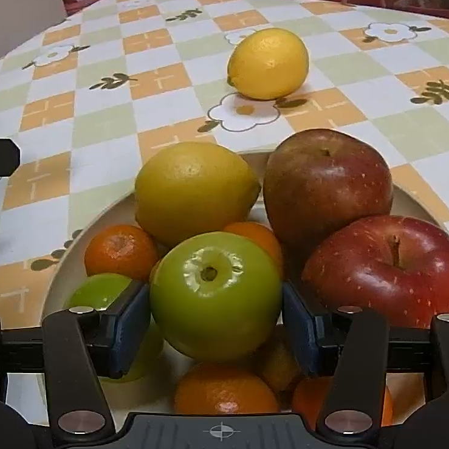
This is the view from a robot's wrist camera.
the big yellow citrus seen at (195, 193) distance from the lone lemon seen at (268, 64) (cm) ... 15
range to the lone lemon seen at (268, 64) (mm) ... 323
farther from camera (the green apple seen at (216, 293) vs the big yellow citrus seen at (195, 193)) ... big yellow citrus
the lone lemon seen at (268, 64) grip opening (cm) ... 6
